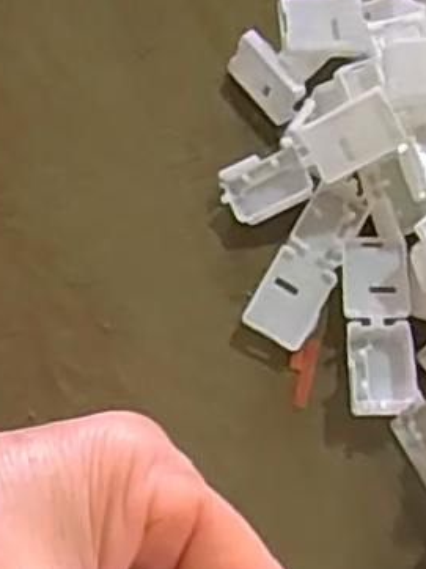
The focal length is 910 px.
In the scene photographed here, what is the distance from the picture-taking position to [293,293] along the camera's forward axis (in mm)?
283

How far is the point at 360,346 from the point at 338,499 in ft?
0.151

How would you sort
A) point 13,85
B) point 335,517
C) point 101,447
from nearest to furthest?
point 101,447 → point 335,517 → point 13,85

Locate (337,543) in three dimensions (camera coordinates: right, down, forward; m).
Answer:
(0.036, 0.076, 0.269)

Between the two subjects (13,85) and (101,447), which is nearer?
(101,447)

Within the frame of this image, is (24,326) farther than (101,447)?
Yes

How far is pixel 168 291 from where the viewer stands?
286mm

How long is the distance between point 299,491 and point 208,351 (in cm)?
5.0

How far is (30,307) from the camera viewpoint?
0.277 m

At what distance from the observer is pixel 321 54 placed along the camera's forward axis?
11.73 inches

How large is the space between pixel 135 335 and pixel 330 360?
0.061 metres

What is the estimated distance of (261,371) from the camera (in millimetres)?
283

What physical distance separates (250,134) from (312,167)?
0.107ft

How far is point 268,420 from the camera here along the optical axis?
0.278 meters

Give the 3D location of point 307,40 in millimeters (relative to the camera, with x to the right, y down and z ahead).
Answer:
(30, -78, 298)

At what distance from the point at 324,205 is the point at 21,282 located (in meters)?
0.100

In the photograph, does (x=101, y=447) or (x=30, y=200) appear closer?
(x=101, y=447)

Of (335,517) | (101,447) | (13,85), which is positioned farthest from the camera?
(13,85)

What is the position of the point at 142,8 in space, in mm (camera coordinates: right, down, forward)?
(-25, -95, 317)

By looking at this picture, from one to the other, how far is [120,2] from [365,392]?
156 mm

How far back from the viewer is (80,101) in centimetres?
30.0

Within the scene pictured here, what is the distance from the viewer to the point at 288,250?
0.933 ft

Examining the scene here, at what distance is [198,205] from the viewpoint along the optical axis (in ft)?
0.977
